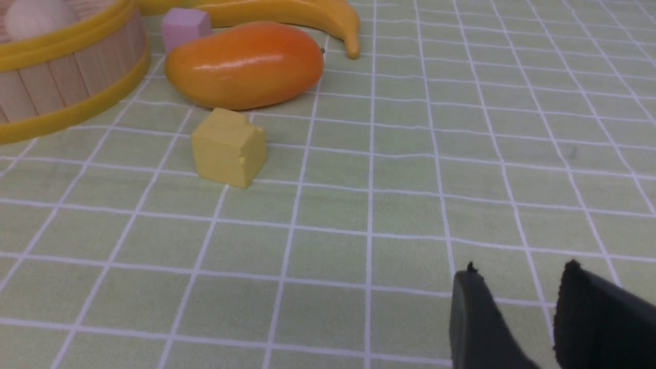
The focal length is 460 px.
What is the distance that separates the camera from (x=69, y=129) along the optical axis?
0.35 metres

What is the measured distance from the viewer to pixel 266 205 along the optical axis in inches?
12.00

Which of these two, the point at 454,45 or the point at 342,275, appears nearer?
the point at 342,275

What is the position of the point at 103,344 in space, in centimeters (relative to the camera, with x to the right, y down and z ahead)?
(-11.7, 7.6, 23.3)

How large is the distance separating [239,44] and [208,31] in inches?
3.41

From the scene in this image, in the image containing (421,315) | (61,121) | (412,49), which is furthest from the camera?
(412,49)

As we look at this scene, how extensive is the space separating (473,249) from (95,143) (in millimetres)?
274

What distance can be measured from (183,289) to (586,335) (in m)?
0.21

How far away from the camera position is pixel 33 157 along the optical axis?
325 millimetres

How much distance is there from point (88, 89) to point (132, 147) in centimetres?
5.7

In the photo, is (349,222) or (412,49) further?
(412,49)

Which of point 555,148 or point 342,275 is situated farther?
point 555,148

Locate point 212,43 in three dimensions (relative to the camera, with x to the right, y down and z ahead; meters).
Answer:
(-0.094, -0.113, 0.351)

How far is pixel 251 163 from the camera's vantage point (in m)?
0.31

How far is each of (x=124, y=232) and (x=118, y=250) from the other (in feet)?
0.05

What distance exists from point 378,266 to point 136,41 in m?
0.28

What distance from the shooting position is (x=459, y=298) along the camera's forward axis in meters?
0.10

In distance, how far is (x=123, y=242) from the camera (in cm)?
27.7

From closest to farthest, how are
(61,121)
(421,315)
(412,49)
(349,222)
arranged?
1. (421,315)
2. (349,222)
3. (61,121)
4. (412,49)

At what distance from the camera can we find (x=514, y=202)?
0.32 metres

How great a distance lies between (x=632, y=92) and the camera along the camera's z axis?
1.409 feet

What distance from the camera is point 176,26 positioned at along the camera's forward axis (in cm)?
40.1

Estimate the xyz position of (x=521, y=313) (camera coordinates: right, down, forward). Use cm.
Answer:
(10.1, 6.6, 25.6)
